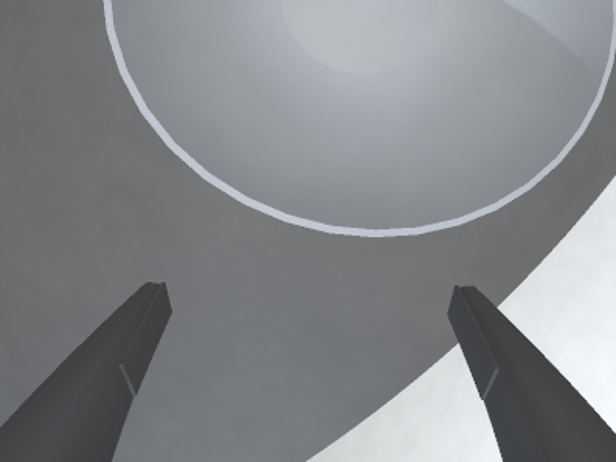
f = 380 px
[INFO] the bowl seen at (363, 41) L/R of the fingertips: Right.
[INFO] the spot at pixel (241, 386) L/R of the fingertips: Left.
[INFO] the spot at pixel (250, 348) L/R of the fingertips: Left.
[INFO] finger-to-spot at pixel (303, 433) gap: 24 cm.
